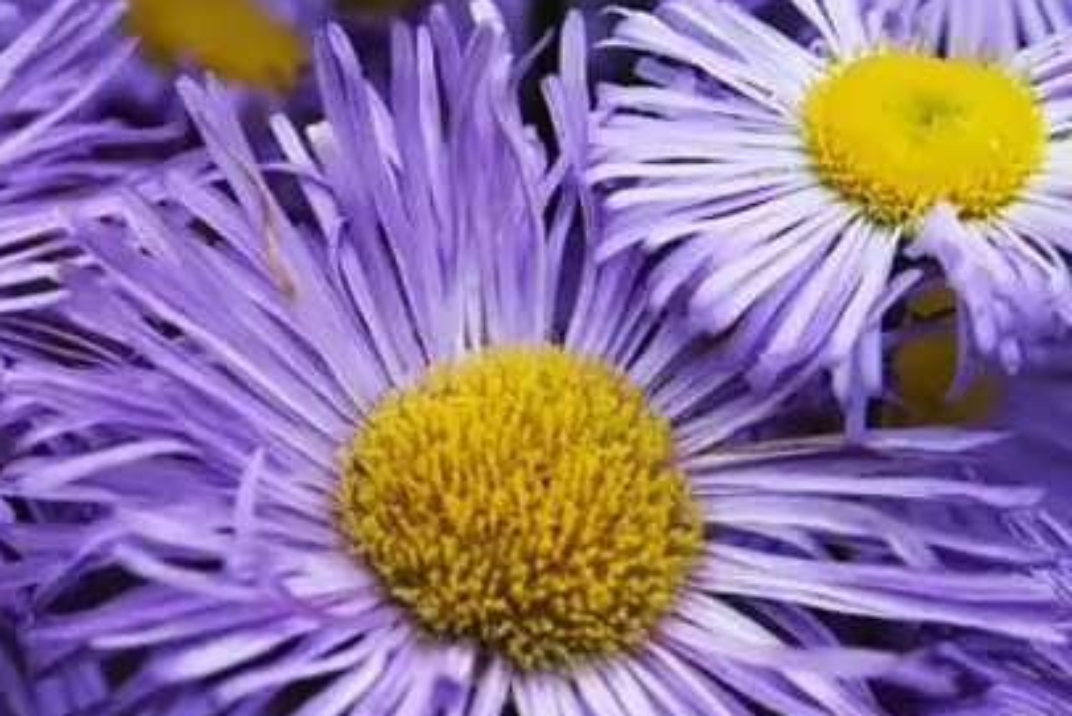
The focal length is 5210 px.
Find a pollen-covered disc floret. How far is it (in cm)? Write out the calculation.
Position in the image: (521, 505)
Opposite edges: (352, 442), (687, 566)
Apparent size = √((687 − 352)² + (566 − 442)²) = 357 px
True size ≈ 1.6 cm
Depth = focal length × true size / apparent size = 5210 × 1.6 / 357 = 23.4 cm
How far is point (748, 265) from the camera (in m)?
0.234
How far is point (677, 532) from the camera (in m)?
0.235
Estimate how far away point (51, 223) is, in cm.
25.0
